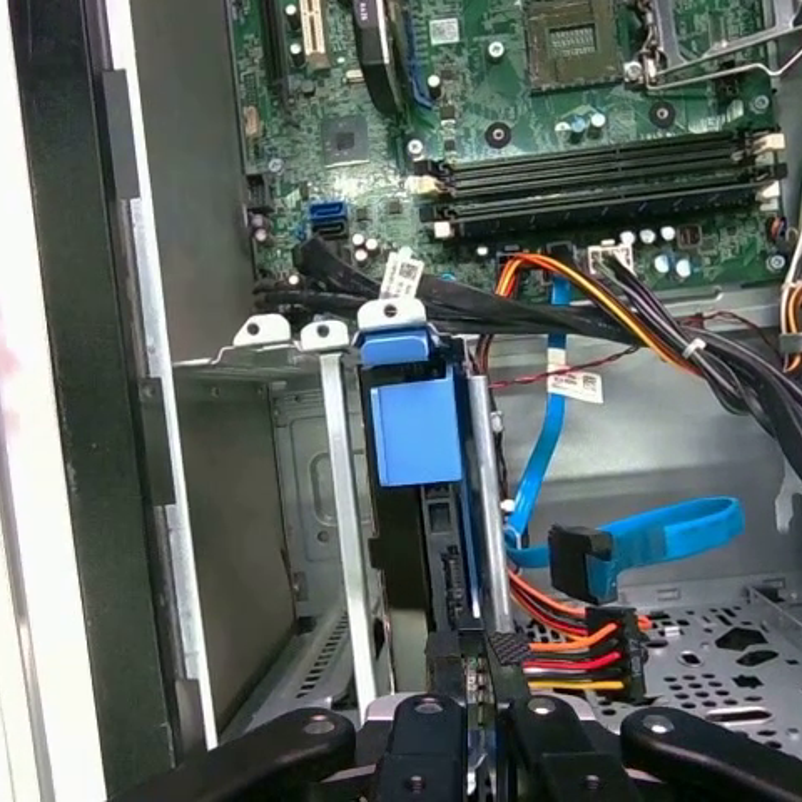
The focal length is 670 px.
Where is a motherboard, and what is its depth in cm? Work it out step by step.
Pixel: (470, 132)
Edge pixels: (244, 144), (781, 144)
Apparent size = 781 − 244 = 537 px
True size ≈ 24.1 cm
Depth = focal length × true size / apparent size = 670 × 24.1 / 537 = 30.1 cm
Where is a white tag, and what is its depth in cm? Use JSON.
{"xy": [580, 385], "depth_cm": 26.5}
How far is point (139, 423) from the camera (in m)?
0.16
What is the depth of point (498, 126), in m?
0.31
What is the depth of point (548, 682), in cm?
16.8
